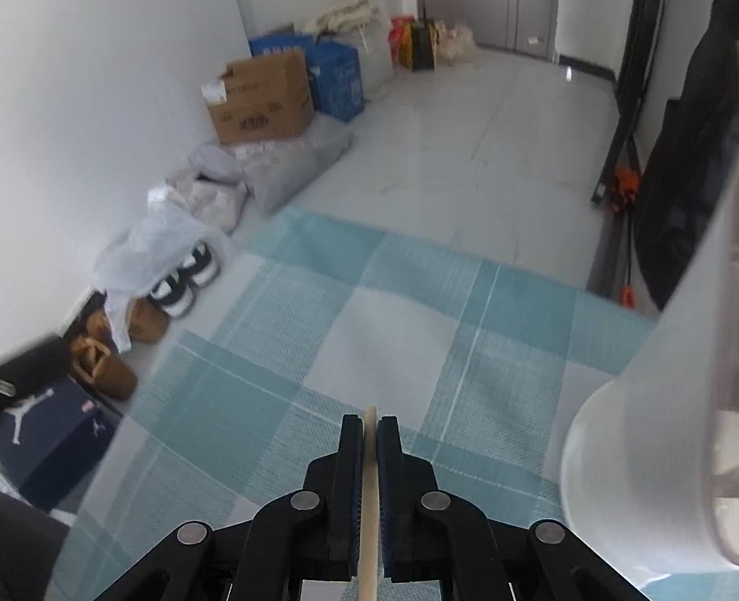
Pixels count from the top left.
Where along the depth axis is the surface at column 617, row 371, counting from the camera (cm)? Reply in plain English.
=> The surface at column 617, row 371 lies at roughly 18 cm from the camera.
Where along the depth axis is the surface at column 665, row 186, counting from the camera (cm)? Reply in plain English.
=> The surface at column 665, row 186 lies at roughly 33 cm from the camera.
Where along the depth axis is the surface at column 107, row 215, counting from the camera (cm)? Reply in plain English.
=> The surface at column 107, row 215 lies at roughly 76 cm from the camera.
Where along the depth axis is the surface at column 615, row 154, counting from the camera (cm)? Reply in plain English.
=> The surface at column 615, row 154 lies at roughly 73 cm from the camera.
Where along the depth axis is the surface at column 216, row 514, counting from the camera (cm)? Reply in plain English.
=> The surface at column 216, row 514 lies at roughly 16 cm from the camera.
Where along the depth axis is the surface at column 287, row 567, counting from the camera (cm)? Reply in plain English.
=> The surface at column 287, row 567 lies at roughly 5 cm from the camera.
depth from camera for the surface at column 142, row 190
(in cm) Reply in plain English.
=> The surface at column 142, row 190 is at a depth of 84 cm.
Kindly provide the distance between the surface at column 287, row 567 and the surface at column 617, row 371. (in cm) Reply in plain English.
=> Between the surface at column 287, row 567 and the surface at column 617, row 371, the distance is 21 cm.
